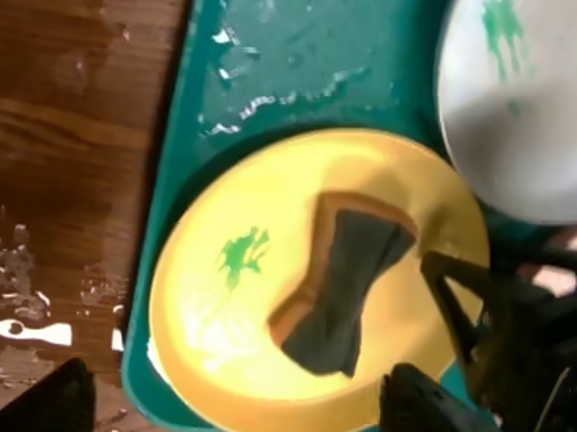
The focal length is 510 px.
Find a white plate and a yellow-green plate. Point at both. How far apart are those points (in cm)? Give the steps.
White plate: at (503, 27), depth: about 24.9 cm
Yellow-green plate: at (241, 254), depth: about 27.0 cm
Gap across the image: about 17.1 cm
Depth gap = 27.0 - 24.9 = 2.1 cm
Straight-line distance = sqrt(gap across the image^2 + depth gap^2) = sqrt(17.1^2 + 2.1^2) = 17.2 cm
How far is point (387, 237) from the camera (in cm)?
25.3
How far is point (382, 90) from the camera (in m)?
0.258
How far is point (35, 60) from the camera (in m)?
0.224
